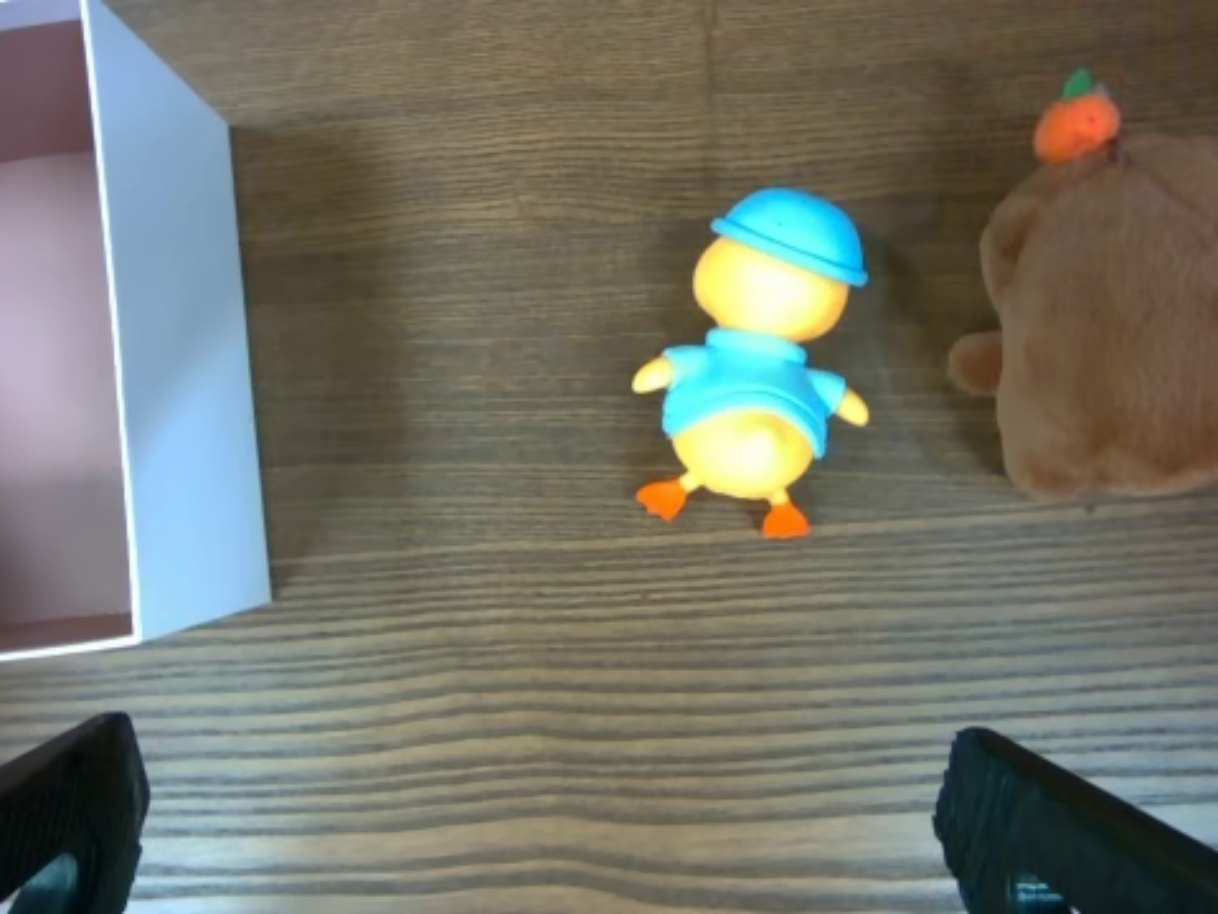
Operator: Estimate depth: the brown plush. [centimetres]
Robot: It's 22.4 centimetres away.
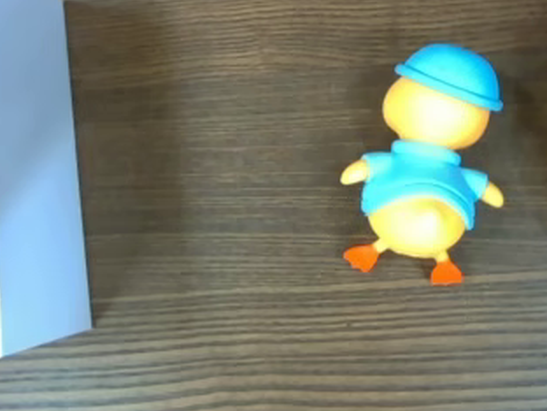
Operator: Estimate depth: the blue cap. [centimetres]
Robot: It's 26.3 centimetres away.
